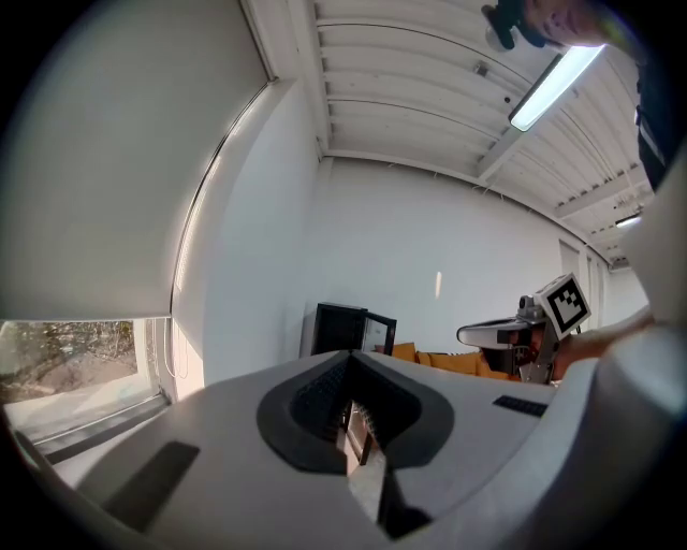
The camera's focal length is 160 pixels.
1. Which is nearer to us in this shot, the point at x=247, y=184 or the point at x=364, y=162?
the point at x=247, y=184
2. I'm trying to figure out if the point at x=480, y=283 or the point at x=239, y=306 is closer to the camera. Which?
the point at x=239, y=306
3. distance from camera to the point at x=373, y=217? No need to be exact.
1.7 meters
